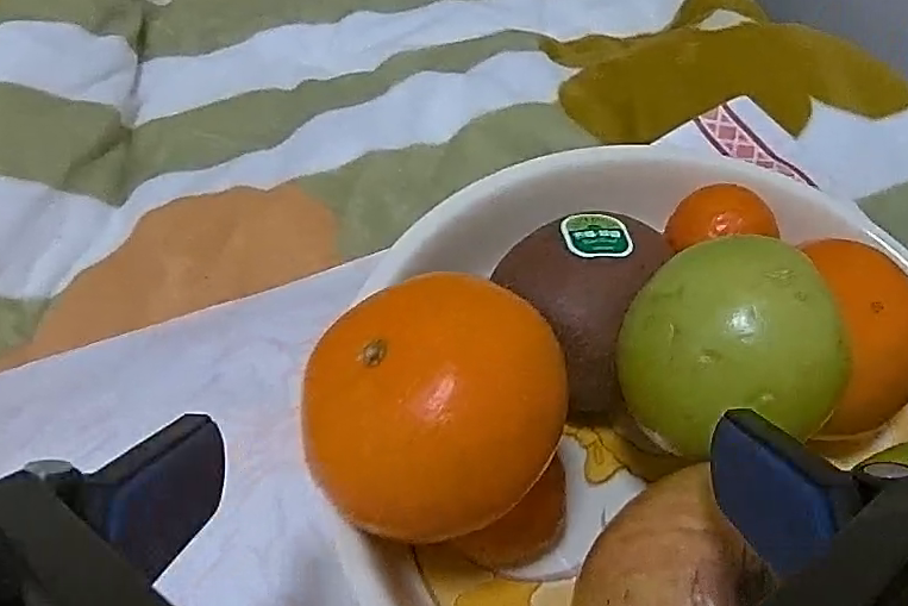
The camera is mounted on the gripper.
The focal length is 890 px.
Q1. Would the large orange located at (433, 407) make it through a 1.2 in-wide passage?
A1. no

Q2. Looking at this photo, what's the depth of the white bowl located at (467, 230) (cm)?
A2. 25.5 cm

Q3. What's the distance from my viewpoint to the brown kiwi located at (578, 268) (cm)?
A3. 23.2 cm

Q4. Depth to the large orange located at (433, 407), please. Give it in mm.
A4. 170 mm

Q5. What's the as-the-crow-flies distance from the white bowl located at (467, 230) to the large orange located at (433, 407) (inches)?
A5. 3.6 in

